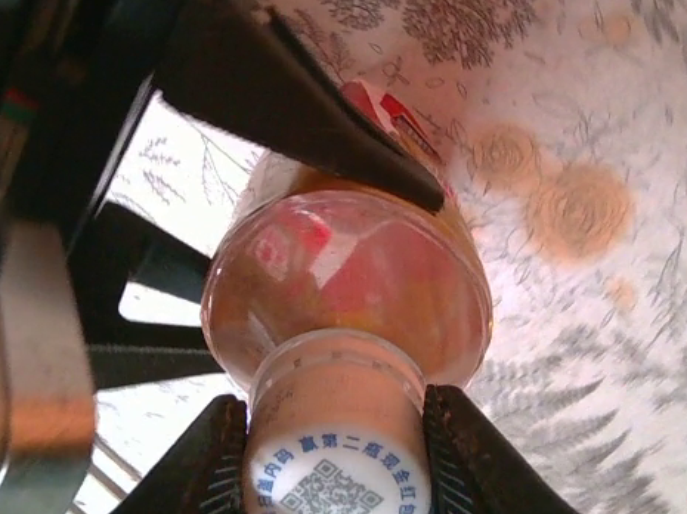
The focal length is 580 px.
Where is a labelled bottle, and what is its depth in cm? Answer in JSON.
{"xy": [346, 299], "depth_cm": 11.8}
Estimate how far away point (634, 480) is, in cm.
28.0
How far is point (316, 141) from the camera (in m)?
0.113
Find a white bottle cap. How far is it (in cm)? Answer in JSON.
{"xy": [337, 486], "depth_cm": 7.2}
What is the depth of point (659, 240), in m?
0.251
